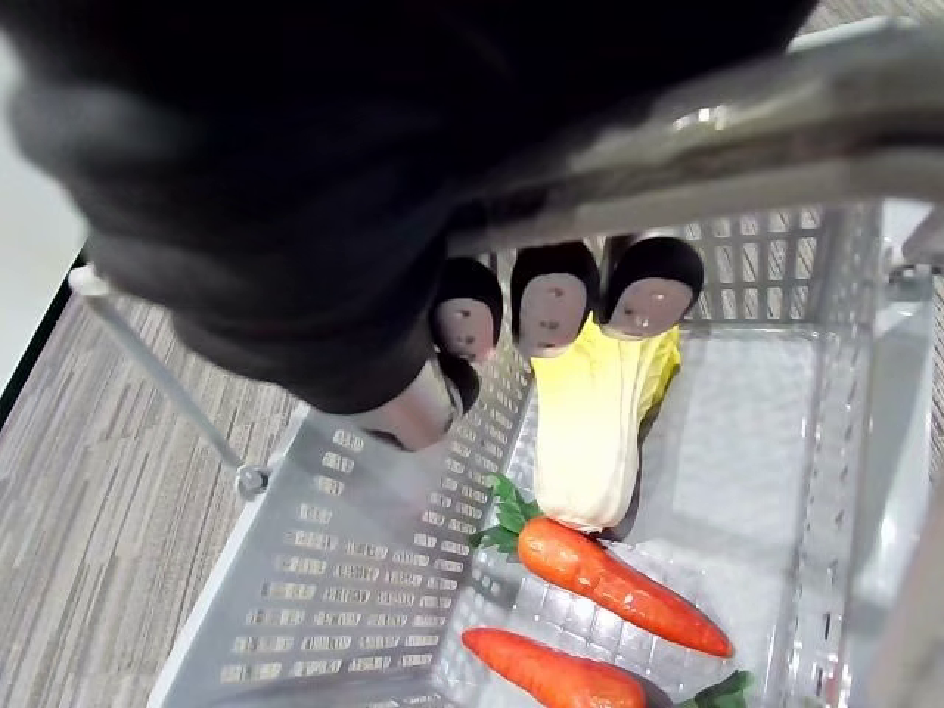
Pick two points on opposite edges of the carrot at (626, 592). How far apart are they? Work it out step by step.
Physical span: about 2.9 cm
Opposite edges: (615, 614), (637, 571)
Span in the image = sqrt((637 - 615)^2 + (614 - 571)^2) = 48 px
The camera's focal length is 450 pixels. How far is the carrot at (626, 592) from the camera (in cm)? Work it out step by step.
Depth = focal length * physical span / span in the image = 450 * 2.9 / 48 = 27.2 cm
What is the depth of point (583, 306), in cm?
9.4
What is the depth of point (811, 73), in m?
0.05
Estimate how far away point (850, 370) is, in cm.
20.4
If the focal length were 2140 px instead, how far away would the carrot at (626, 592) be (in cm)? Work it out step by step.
Depth = focal length * physical span / span in the image = 2140 * 2.9 / 48 = 129.3 cm
